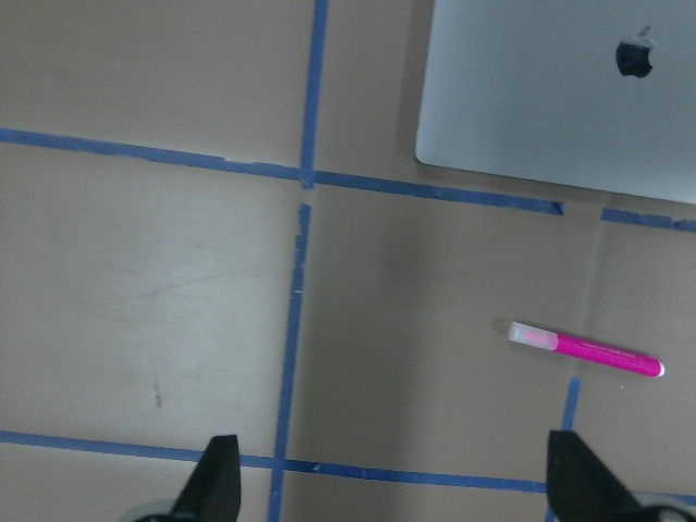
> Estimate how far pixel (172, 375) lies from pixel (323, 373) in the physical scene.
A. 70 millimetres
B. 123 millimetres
B
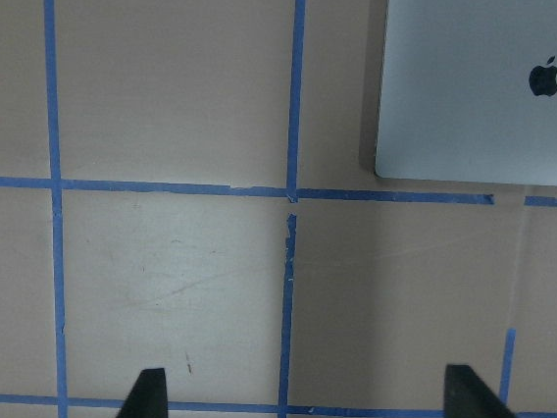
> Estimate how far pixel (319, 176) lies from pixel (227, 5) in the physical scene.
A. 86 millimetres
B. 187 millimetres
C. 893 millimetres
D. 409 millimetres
B
